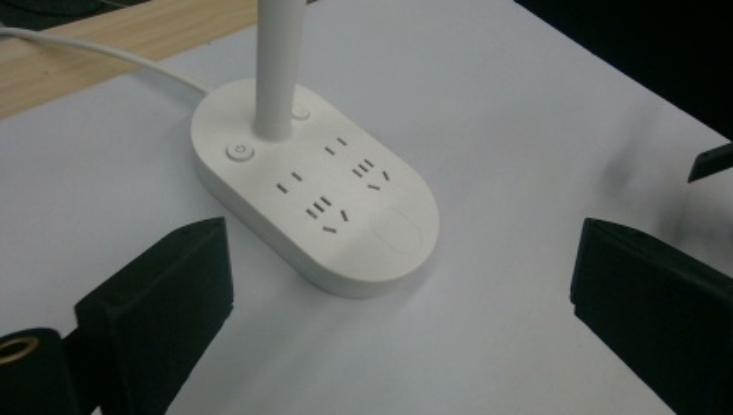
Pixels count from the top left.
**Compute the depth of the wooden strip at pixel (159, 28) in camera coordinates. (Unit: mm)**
Close to 337 mm.

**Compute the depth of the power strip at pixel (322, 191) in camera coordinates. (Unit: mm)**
Close to 229 mm.

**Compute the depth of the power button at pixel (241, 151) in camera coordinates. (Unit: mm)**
Close to 227 mm.

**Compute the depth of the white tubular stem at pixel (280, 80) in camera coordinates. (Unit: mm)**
Close to 200 mm.

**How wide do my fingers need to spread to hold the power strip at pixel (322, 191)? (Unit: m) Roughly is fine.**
Around 0.10 m, I'd say.

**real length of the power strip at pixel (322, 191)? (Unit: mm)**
That's around 173 mm.

